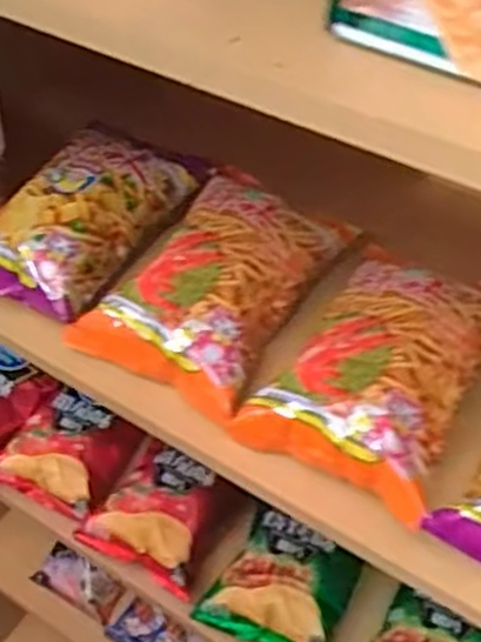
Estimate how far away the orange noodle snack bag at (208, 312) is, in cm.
68.8
